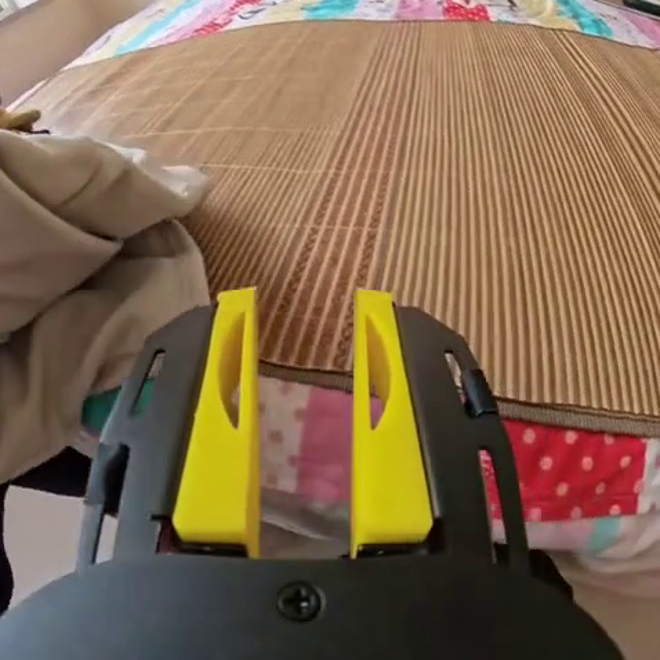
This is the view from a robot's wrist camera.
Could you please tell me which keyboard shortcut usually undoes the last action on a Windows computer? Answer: Ctrl + Z
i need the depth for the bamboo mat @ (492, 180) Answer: 336 millimetres
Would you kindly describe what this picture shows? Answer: A black gripper with two yellow fingers faces a brown striped mat laid over colourful patterned fabric, with a crumpled beige cloth on the left.
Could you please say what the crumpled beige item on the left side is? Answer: It is a piece of cloth, possibly a garment.
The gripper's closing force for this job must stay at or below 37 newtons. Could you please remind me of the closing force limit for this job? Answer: The closing force limit is 37 newtons.
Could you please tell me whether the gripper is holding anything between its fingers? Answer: No, there is nothing between the gripper's fingers.
